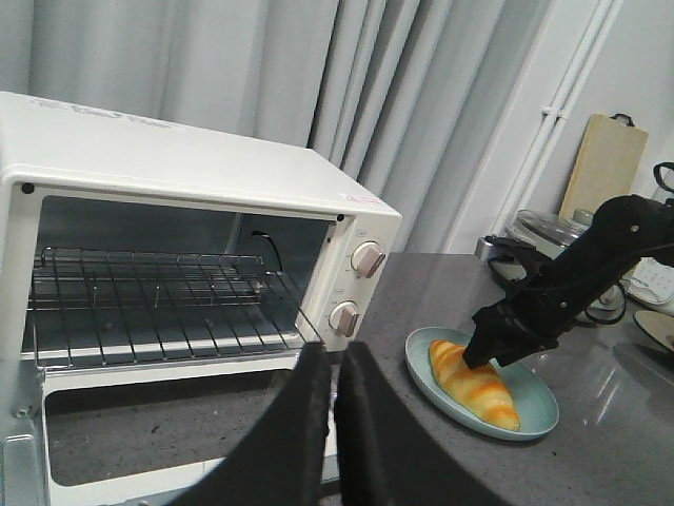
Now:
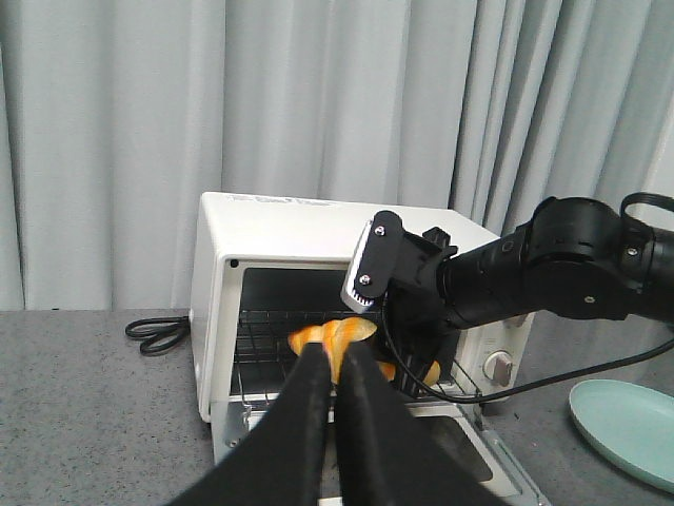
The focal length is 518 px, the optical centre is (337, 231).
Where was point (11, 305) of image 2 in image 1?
out of view
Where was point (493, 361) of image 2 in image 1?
[339, 311]
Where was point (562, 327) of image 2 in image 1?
[403, 275]
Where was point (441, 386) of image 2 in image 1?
[283, 336]
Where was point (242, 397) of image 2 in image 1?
[36, 355]
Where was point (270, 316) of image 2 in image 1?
[86, 255]
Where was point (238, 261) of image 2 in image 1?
[34, 186]
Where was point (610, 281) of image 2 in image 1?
moved
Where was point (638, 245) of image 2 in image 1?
moved
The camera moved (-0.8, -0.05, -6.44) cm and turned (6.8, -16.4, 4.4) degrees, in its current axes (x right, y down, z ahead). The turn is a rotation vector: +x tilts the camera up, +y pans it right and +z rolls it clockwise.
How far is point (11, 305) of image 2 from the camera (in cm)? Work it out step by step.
In image 1: out of view, so can't triangulate
Depth ≈ 68.0 cm
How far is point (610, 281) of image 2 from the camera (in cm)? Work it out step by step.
In image 1: it moved, so can't triangulate
Depth ≈ 28.8 cm
